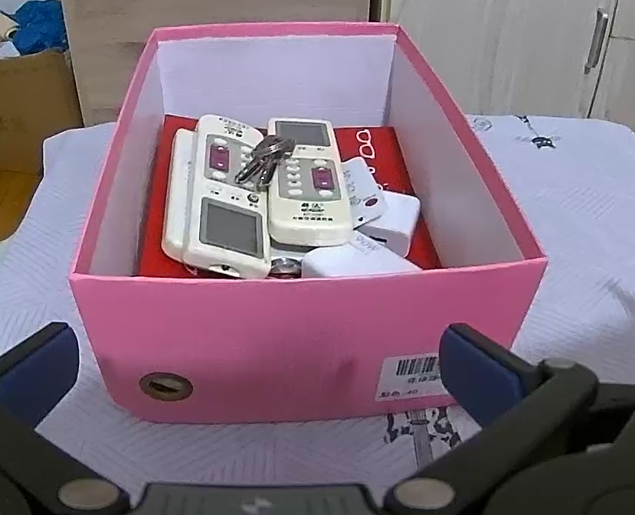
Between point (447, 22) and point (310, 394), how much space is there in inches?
25.92

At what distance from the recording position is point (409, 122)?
43.8 cm

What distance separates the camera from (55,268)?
0.372 m

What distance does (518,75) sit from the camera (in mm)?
828

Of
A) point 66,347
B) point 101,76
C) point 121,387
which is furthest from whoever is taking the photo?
point 101,76

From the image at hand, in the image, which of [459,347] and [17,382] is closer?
[17,382]

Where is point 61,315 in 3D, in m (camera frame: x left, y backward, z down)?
(0.160, -0.335, 0.039)

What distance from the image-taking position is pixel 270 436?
0.944 feet

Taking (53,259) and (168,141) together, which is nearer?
(53,259)

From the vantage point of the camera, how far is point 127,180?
32.4 cm

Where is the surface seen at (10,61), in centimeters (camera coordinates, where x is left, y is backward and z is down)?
(52.1, -83.3, -32.9)

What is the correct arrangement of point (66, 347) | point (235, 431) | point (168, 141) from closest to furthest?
point (66, 347) → point (235, 431) → point (168, 141)

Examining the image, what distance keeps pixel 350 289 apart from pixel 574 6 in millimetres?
761

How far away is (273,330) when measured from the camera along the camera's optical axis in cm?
23.9

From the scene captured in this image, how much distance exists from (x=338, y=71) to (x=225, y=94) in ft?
0.320

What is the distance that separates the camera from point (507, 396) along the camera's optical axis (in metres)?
0.109

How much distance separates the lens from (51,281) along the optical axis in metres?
0.360

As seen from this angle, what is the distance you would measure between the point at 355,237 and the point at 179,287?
16.4cm

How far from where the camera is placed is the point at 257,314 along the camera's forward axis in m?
0.232

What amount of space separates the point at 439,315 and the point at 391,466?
89 mm

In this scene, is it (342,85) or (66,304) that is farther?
(342,85)

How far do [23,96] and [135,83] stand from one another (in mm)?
677

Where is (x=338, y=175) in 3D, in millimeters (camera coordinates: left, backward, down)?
(-15, -389, -56)
